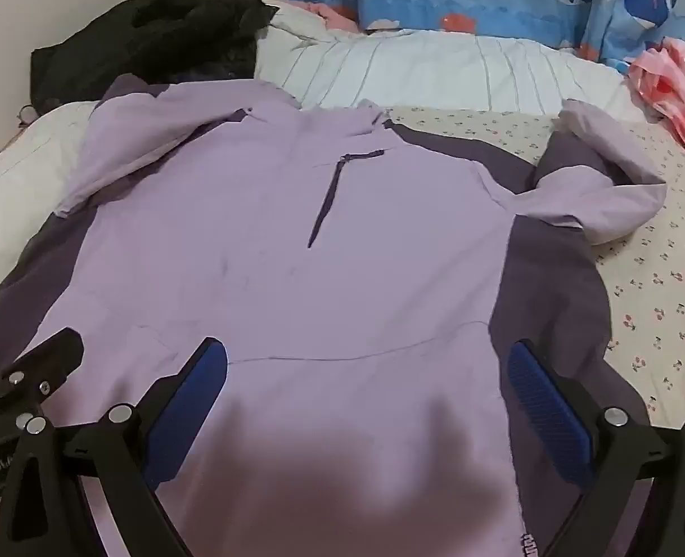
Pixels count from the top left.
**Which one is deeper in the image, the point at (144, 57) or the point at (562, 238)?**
point at (144, 57)

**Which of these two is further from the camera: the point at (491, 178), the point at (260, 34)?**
point at (260, 34)

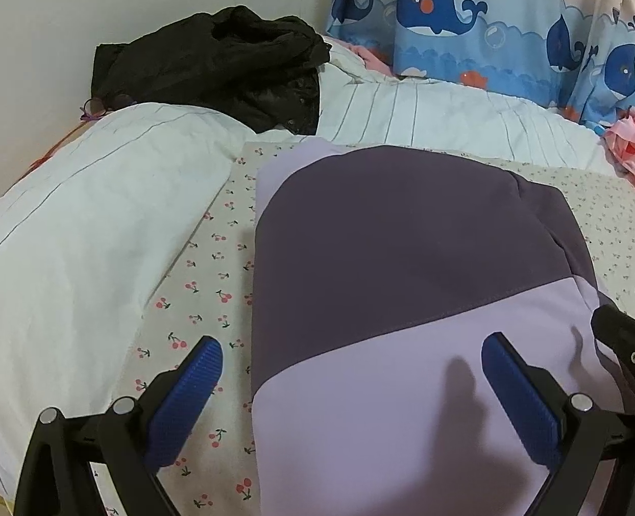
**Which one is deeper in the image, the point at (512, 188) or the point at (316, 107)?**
point at (316, 107)

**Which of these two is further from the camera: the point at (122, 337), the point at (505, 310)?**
point at (122, 337)

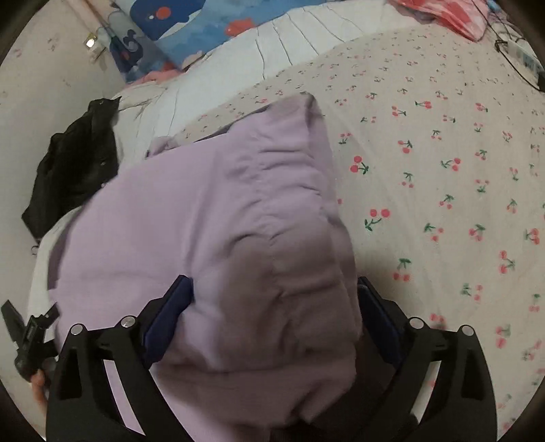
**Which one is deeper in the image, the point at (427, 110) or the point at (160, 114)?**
point at (160, 114)

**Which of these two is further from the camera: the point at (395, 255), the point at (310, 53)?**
point at (310, 53)

